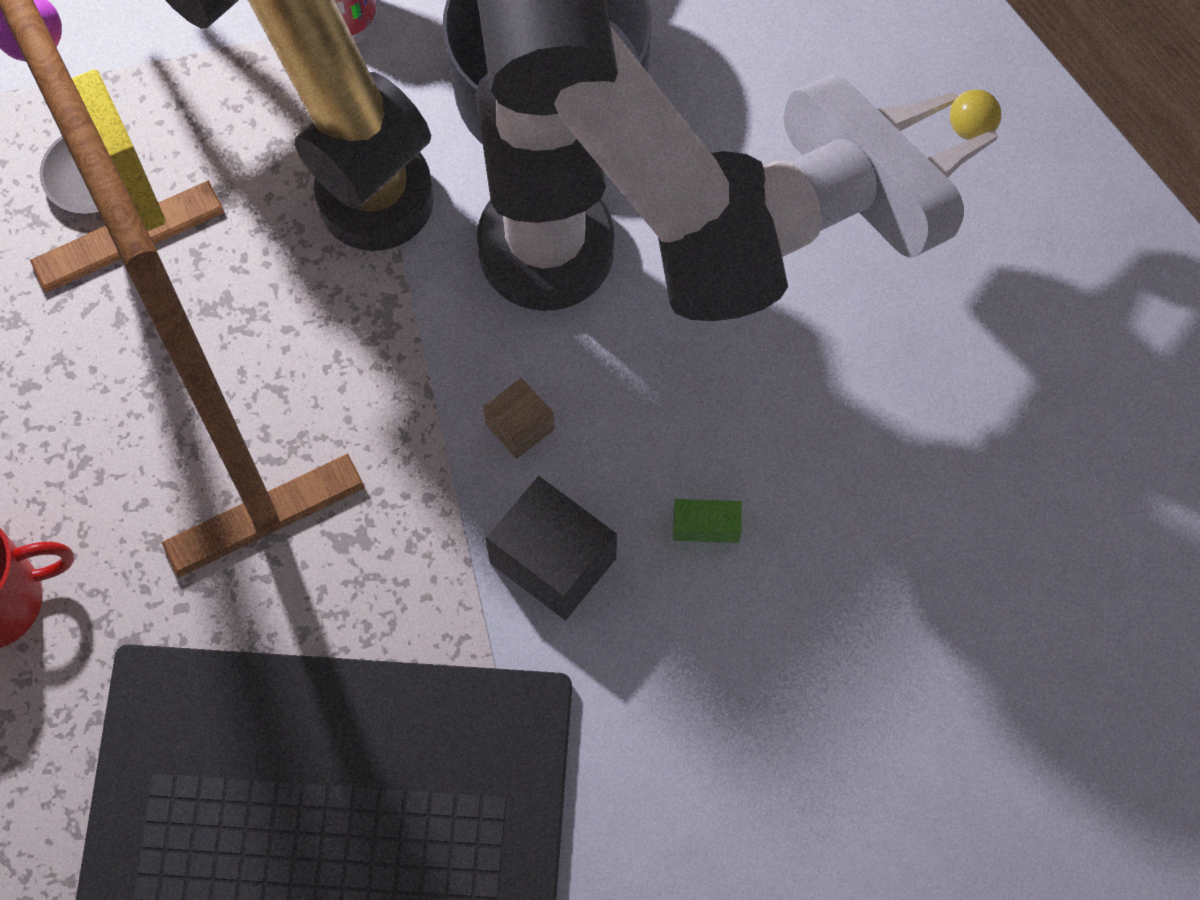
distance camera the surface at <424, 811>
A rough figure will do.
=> 5 ft
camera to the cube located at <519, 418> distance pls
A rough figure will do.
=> 5 ft
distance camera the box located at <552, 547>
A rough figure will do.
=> 5 ft
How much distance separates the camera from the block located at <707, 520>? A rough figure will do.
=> 5 ft
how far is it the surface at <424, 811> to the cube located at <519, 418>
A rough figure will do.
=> 1 ft
